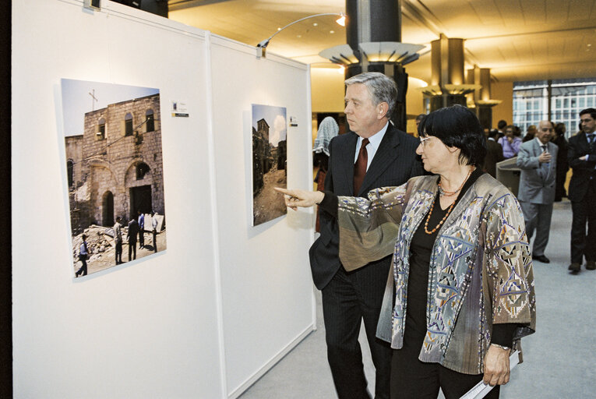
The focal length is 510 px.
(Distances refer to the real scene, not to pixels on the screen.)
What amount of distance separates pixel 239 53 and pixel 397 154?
4.14 ft

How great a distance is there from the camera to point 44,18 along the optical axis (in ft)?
6.18

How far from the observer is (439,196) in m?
2.04

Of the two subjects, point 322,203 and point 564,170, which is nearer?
point 322,203

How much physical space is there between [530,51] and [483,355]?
18011mm

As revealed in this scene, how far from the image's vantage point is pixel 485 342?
1838 mm

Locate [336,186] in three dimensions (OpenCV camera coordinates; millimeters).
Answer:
(201, -66, 2621)

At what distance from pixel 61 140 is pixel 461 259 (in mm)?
1553

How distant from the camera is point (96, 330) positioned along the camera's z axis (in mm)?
2195

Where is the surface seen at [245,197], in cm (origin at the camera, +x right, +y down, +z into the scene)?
(-34, -1, 328)

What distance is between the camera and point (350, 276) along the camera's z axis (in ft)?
8.34

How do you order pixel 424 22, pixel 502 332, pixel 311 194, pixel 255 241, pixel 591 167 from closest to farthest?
pixel 502 332, pixel 311 194, pixel 255 241, pixel 591 167, pixel 424 22

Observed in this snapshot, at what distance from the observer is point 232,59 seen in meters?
3.07

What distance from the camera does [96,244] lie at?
211 cm

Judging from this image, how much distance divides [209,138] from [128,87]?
69 centimetres

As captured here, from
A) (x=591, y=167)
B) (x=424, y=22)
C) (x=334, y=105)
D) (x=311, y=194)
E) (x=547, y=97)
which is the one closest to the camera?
(x=311, y=194)

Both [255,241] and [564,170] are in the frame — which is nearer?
[255,241]

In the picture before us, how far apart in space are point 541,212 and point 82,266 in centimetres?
604

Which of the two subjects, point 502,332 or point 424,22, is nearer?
point 502,332

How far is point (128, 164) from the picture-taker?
2.25 meters

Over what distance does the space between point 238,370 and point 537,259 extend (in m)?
4.97

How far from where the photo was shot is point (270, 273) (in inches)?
144

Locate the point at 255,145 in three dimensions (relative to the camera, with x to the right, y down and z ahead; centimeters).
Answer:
(-28, -35, 328)
